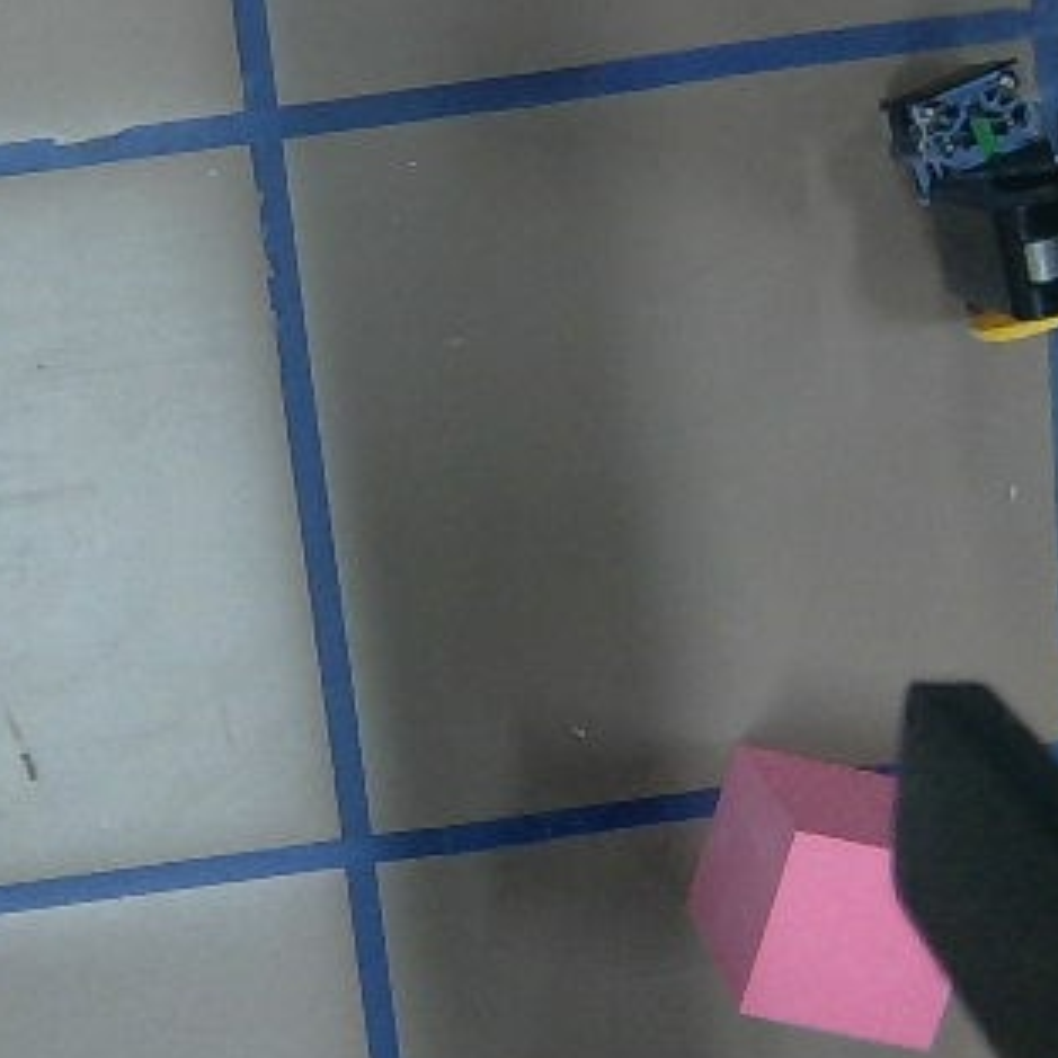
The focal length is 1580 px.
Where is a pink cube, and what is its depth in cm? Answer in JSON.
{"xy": [816, 948], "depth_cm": 46.1}
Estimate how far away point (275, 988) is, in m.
0.52
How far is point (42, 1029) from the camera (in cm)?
52.2
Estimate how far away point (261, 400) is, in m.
0.49
